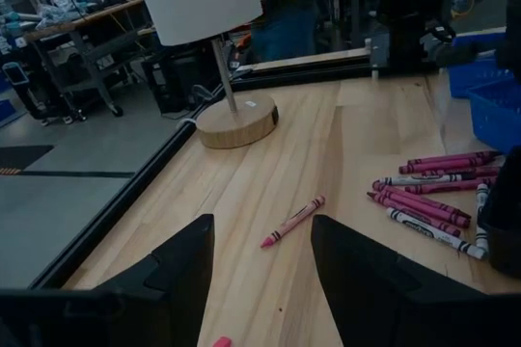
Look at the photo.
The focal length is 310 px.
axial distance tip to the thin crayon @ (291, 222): 19 cm.
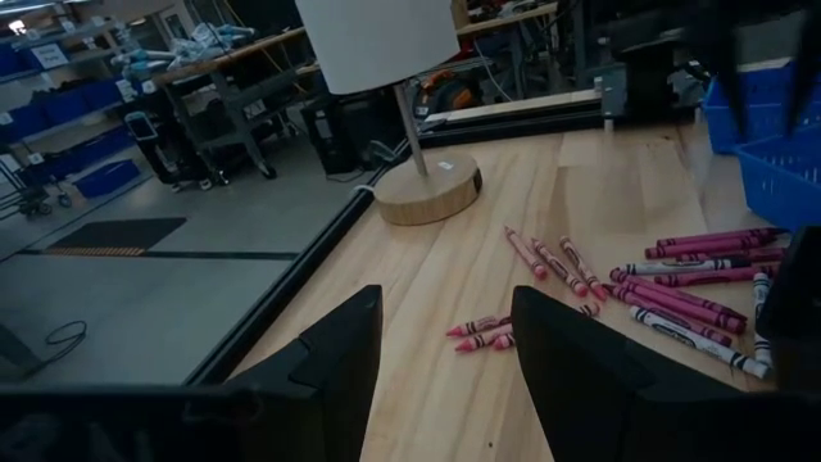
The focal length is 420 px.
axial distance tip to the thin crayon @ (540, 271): 24 cm.
